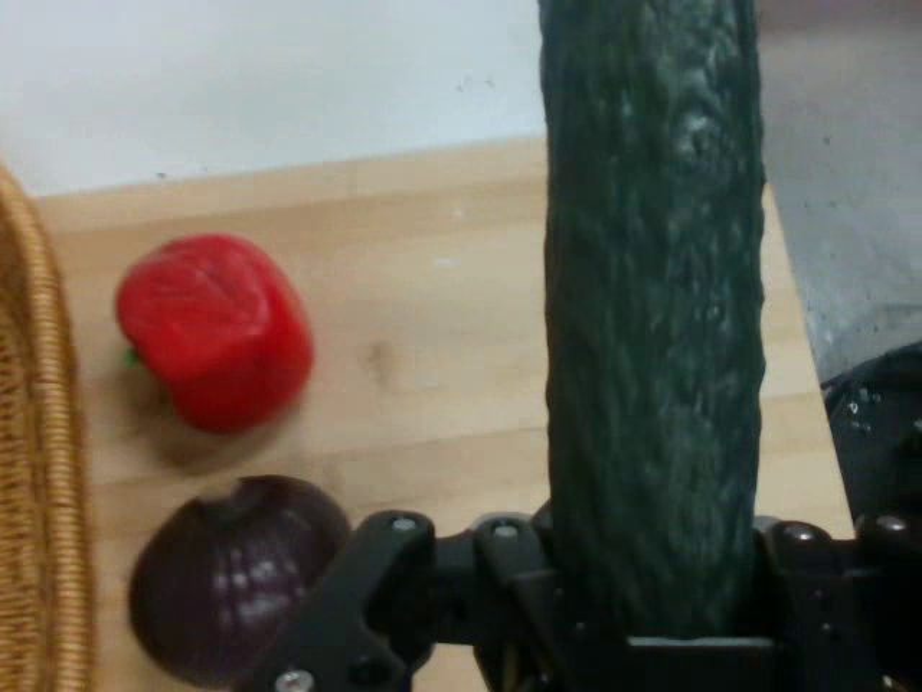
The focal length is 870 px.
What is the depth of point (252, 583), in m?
0.296
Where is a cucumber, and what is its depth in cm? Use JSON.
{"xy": [650, 317], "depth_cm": 11.8}
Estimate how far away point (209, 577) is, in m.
0.296
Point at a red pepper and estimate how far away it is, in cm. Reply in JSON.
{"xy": [216, 332], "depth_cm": 32.9}
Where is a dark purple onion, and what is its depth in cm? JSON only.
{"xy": [238, 578], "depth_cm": 29.6}
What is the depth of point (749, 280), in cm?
12.2
